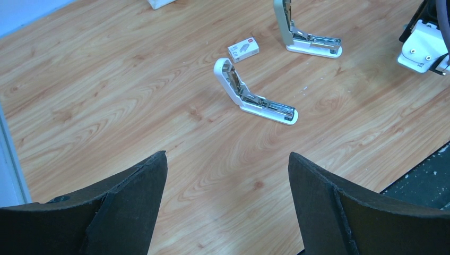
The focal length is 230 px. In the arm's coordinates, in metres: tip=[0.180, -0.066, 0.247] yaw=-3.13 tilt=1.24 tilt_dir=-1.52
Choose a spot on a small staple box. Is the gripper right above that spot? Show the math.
Small staple box: at (243, 49)
Spot straight below the gripper: (242, 190)
Gap right in the picture ≈ 0.007 m
Gap up in the picture ≈ 0.262 m
Picture right, in the arm's axes = (cos(yaw), sin(yaw)) = (cos(-3.13), sin(-3.13)) = (-1.000, -0.012)
Picture up, in the arm's axes = (-sin(yaw), cos(yaw)) = (0.012, -1.000)
Move = gap right * picture right + gap up * picture up = 0.007 * (-1.000, -0.012) + 0.262 * (0.012, -1.000) = (-0.004, -0.262) m
New position = tip + move = (0.180, -0.066) + (-0.004, -0.262) = (0.176, -0.328) m
Length of the move = sqrt((-0.004)^2 + (-0.262)^2) = 0.262 m
Lined up (within 0.02 m)? 0.262 >= 0.02, so no
